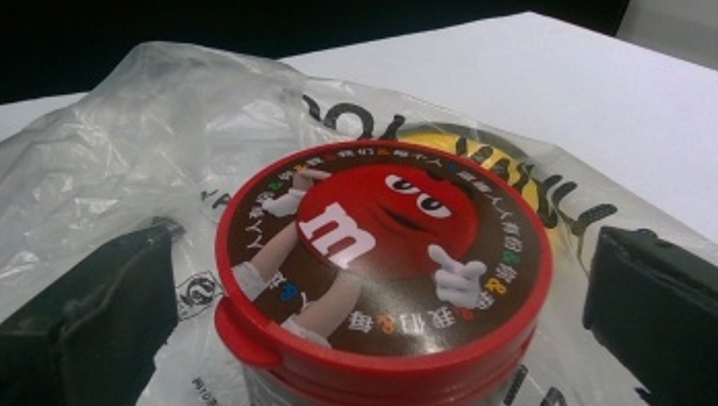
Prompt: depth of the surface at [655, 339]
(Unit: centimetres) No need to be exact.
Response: roughly 7 centimetres

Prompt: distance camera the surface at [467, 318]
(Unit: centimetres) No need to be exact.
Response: roughly 7 centimetres

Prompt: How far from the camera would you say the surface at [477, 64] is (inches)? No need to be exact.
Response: roughly 14 inches

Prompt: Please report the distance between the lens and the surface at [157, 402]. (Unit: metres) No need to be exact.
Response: roughly 0.13 metres

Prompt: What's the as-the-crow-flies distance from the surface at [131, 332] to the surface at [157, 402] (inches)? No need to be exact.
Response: roughly 3 inches

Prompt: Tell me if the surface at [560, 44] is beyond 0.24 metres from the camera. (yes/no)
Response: yes

